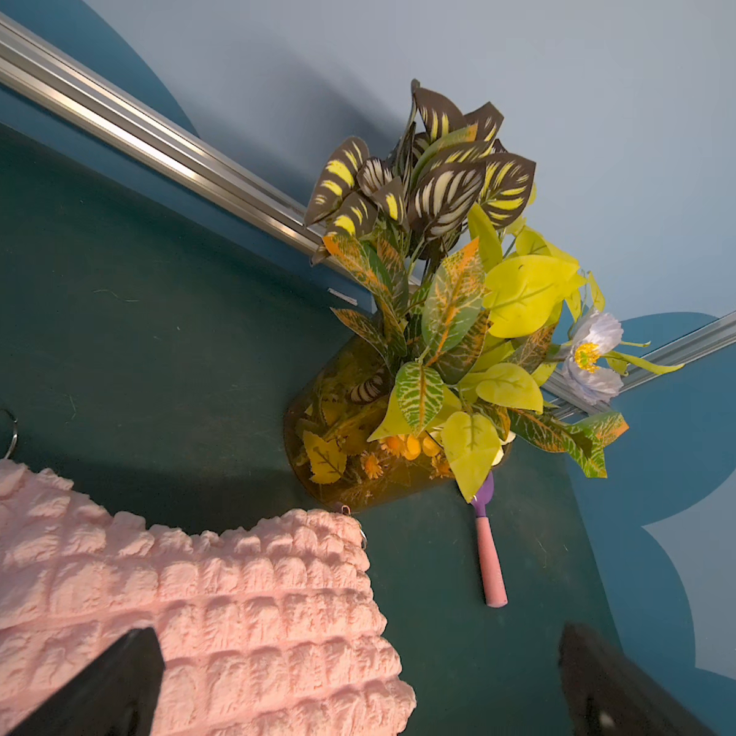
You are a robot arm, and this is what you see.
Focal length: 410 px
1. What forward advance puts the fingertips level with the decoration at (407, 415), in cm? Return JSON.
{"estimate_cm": 12.8}
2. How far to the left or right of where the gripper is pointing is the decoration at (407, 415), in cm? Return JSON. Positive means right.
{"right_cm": 2.5}
